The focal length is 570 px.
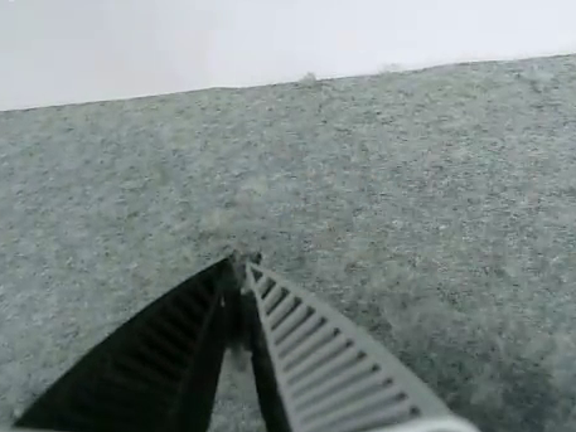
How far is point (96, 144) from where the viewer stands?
0.41 m

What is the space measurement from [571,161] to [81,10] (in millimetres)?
354

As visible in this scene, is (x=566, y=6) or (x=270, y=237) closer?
(x=270, y=237)

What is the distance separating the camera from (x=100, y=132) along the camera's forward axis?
426mm

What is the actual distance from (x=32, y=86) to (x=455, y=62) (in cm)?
34.6

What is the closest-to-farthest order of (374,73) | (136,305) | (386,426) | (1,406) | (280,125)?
1. (386,426)
2. (1,406)
3. (136,305)
4. (280,125)
5. (374,73)

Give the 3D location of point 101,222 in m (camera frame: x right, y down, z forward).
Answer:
(-0.112, 0.004, 0.336)

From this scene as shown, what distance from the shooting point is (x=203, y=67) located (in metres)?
0.45

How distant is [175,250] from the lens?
0.31 m

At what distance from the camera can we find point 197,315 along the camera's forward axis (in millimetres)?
115

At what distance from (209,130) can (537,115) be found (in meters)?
0.22

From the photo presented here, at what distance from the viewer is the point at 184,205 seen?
33.7 centimetres

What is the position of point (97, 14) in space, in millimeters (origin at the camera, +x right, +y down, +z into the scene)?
(-146, -155, 424)

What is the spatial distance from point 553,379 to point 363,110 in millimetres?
227

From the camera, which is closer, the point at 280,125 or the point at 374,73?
the point at 280,125

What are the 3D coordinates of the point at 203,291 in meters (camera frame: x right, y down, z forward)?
(-0.018, 0.016, 0.121)

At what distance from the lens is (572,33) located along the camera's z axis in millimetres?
416

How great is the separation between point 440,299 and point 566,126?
163mm

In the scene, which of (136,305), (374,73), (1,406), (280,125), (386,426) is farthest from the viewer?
(374,73)

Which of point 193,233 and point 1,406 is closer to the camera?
point 1,406

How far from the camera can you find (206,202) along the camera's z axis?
1.106ft

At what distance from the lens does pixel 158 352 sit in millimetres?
101

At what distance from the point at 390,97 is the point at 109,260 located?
226mm
